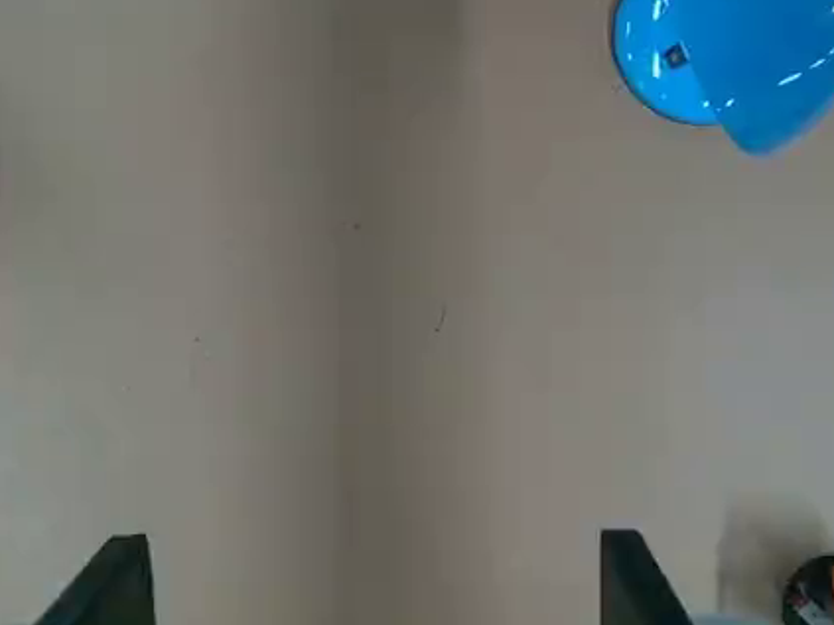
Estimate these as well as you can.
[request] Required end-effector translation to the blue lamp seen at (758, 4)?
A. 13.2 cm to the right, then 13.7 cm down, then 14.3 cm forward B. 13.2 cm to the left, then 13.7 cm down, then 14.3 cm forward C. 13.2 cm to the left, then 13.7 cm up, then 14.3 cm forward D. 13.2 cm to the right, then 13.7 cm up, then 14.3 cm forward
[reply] D
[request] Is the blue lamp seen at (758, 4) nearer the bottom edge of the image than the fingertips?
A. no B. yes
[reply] A
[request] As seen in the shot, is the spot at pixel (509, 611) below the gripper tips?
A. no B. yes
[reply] B
